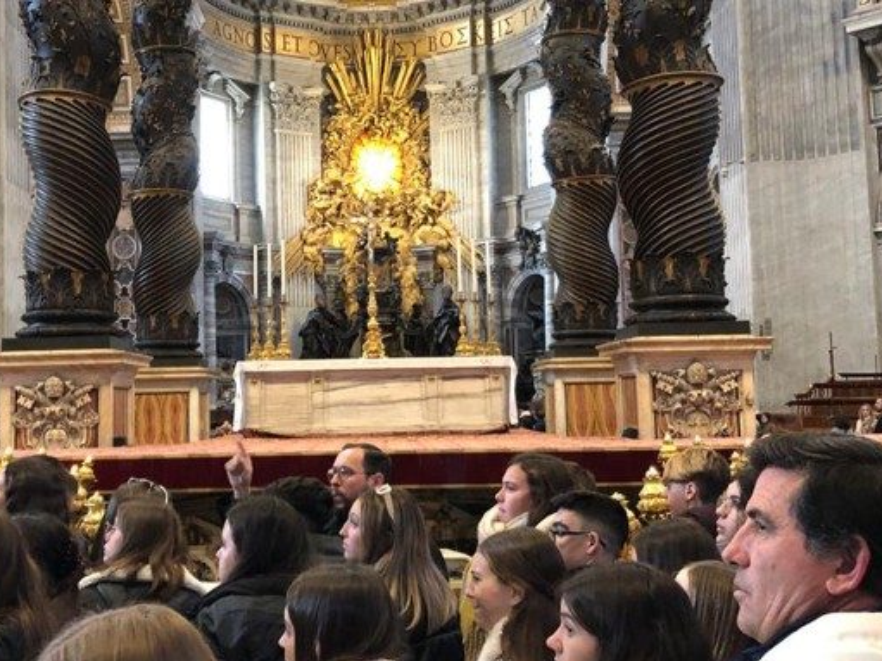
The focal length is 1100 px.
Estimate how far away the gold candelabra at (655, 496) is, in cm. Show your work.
Endpoints: (650, 465), (657, 519)
True size ≈ 22.5 cm
Size in the image = √((657 - 650)² + (519 - 465)²) = 54 px
Distance from the camera = focal length × true size / size in the image = 1100 × 22.5 / 54 = 458.3 cm
